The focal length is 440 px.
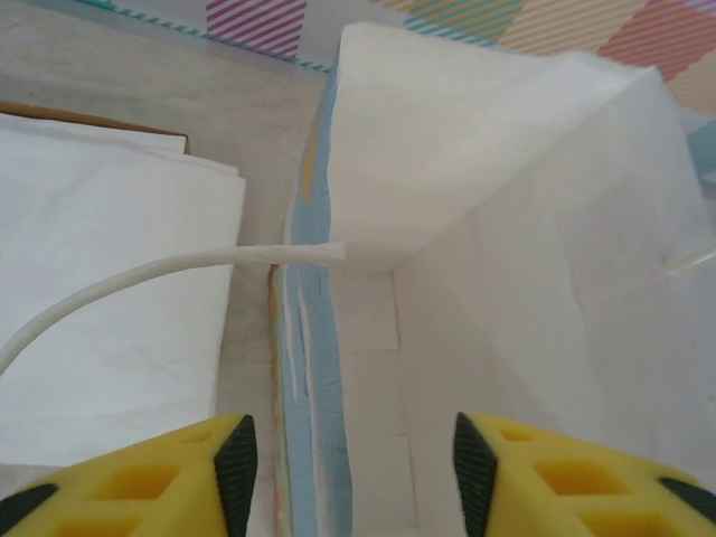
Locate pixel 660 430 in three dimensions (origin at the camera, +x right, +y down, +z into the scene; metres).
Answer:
(0.105, 0.055, 0.148)

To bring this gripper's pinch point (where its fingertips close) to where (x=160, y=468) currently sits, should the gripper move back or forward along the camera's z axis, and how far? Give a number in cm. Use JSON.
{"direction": "back", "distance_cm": 2.4}

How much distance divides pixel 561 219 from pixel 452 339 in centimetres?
12.5

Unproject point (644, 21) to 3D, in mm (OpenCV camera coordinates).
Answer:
(247, -209, 367)

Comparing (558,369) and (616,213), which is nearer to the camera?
(616,213)

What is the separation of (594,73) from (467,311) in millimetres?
157

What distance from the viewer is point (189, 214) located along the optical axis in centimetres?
30.6

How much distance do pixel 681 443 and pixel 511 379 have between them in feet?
0.303

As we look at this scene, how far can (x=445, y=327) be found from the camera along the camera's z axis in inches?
11.90

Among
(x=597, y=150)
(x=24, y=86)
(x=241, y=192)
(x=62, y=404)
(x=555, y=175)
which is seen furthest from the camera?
(x=24, y=86)

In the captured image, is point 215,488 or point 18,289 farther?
point 18,289

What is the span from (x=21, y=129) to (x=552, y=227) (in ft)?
1.091

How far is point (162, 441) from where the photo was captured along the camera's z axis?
2.97 inches

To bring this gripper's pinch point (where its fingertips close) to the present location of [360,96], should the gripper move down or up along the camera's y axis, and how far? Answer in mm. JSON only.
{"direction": "up", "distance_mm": 95}

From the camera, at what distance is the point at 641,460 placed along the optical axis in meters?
0.068

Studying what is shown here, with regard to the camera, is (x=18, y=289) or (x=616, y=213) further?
(x=18, y=289)

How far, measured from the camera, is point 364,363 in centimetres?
36.9

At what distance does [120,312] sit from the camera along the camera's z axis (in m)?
0.274

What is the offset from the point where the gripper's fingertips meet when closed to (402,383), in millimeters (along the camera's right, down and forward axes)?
(42, 61, 281)

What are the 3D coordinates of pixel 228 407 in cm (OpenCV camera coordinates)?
(-9.3, 10.5, 33.2)

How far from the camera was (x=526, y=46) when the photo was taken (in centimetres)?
40.3

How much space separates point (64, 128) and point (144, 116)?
0.289 feet

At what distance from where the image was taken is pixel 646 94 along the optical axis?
152 mm

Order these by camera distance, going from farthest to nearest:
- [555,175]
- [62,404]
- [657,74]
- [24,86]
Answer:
[24,86] → [62,404] → [555,175] → [657,74]

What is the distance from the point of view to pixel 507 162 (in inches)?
8.01

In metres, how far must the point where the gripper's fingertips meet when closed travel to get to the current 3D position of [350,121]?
0.115

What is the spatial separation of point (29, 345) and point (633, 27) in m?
0.513
